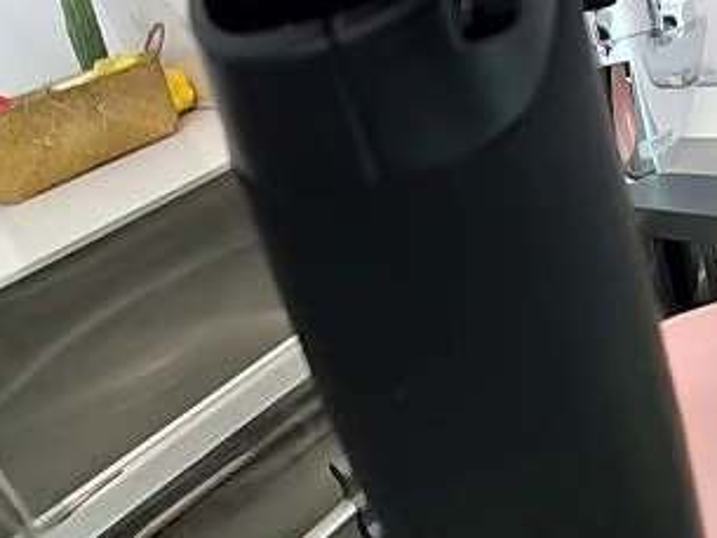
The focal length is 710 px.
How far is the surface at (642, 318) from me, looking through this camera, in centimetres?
6.0 cm

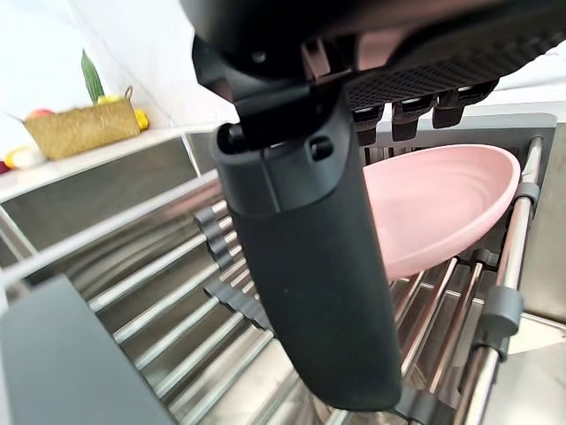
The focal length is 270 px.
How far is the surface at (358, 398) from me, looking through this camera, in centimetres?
6.8 cm

